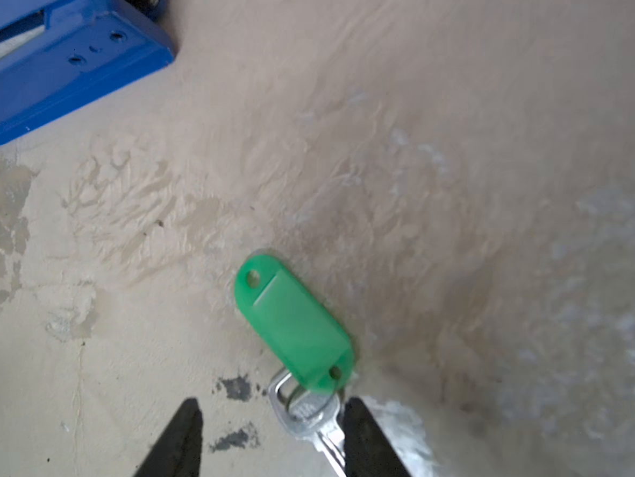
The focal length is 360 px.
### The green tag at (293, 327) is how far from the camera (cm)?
I'd estimate 11.6 centimeters.

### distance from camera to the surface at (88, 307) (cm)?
Maybe 16.3 centimeters.

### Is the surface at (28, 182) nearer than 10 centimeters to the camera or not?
Nope.

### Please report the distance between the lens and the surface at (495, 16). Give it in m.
Maybe 0.099 meters.

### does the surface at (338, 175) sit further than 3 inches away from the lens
Yep.

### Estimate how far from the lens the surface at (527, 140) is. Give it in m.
About 0.098 meters from the camera.

